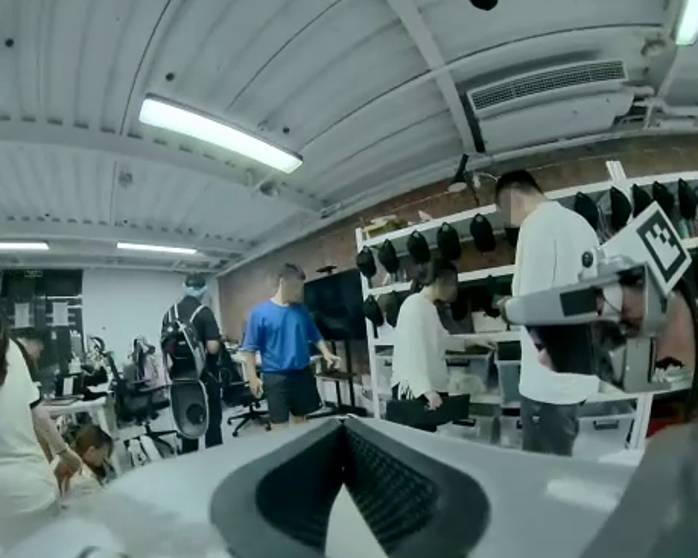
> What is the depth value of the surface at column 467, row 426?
approx. 1.26 m
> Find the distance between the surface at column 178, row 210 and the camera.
approx. 2.34 m
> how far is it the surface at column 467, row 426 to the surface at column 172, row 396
approx. 2.05 m
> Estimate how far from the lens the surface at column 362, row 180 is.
approx. 2.51 m
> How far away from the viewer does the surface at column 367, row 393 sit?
approx. 2.13 m
